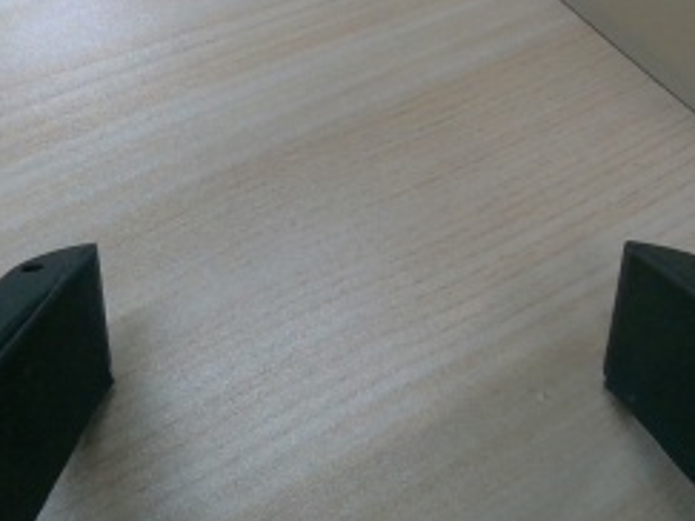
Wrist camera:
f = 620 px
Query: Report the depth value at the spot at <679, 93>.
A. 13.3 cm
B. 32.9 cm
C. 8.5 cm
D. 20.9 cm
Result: A
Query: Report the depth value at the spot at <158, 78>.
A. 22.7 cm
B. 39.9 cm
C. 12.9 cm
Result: C
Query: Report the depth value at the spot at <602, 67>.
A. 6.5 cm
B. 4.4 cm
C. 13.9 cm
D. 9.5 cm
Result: C
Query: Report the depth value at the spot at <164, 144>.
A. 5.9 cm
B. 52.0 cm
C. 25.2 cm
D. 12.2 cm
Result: D
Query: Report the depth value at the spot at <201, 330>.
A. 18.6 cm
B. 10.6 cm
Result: B
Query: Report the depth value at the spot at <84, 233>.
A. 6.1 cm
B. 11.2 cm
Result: B
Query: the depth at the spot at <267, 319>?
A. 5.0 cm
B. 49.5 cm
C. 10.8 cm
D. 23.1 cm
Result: C
